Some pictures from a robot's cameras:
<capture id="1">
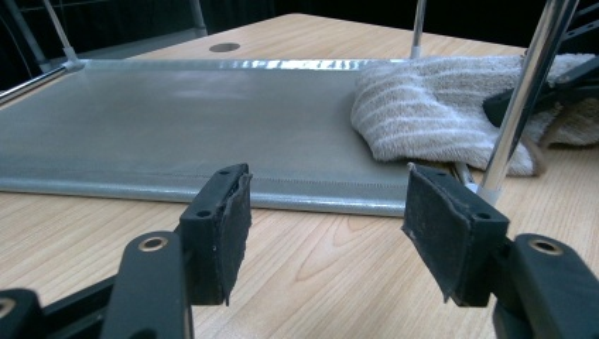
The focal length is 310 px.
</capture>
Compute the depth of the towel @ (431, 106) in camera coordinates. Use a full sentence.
From where the picture was taken, the towel @ (431, 106) is about 8.9 inches away.
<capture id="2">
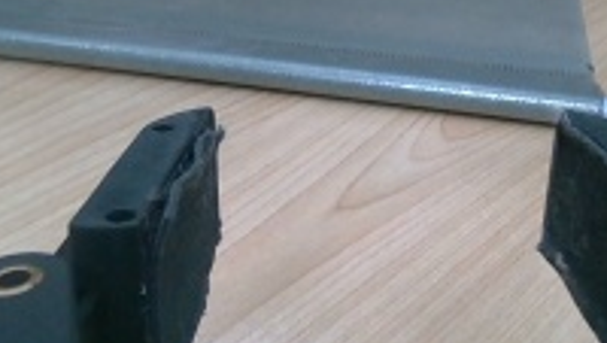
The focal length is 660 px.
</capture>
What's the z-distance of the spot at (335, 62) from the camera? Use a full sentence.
Along the camera's viewing axis, the spot at (335, 62) is 9.2 inches out.
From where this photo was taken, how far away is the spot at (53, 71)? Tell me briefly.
The spot at (53, 71) is at a depth of 9.5 inches.
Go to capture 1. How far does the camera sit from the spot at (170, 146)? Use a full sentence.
The spot at (170, 146) appears at a camera distance of 10.5 inches.
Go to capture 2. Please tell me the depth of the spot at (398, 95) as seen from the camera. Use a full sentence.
The spot at (398, 95) lies at roughly 8.6 inches from the camera.
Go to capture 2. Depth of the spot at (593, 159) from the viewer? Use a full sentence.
In camera coordinates, the spot at (593, 159) has a depth of 3.4 inches.
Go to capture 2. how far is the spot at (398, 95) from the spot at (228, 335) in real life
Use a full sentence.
A string stretched from the spot at (228, 335) to the spot at (398, 95) would measure 4.0 inches.
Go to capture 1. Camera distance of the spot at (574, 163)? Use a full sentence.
Looking through the camera, the spot at (574, 163) is about 8.9 inches away.
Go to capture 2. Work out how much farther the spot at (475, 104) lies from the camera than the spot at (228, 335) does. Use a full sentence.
The distance from the camera to the spot at (475, 104) exceeds that to the spot at (228, 335) by 2.2 inches.
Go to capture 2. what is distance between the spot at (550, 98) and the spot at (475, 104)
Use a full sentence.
Between the spot at (550, 98) and the spot at (475, 104), the distance is 1.0 inches.
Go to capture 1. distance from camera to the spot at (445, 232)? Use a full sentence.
The distance from the camera to the spot at (445, 232) is 3.1 inches.
